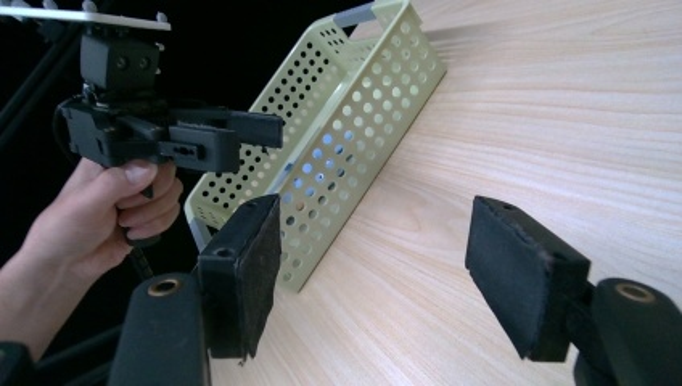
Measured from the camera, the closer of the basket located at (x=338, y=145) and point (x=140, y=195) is point (x=140, y=195).
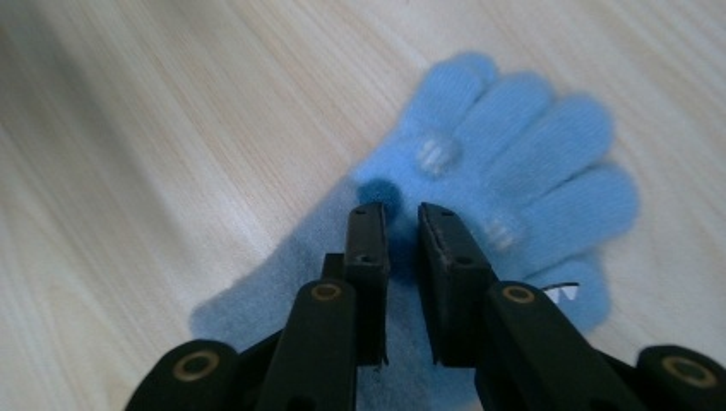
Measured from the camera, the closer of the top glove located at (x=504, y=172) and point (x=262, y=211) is the top glove located at (x=504, y=172).
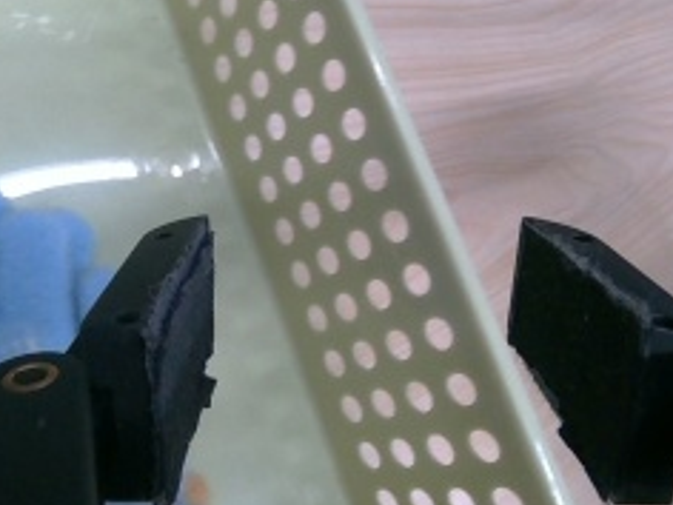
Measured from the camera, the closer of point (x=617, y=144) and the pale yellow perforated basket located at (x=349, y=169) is the pale yellow perforated basket located at (x=349, y=169).
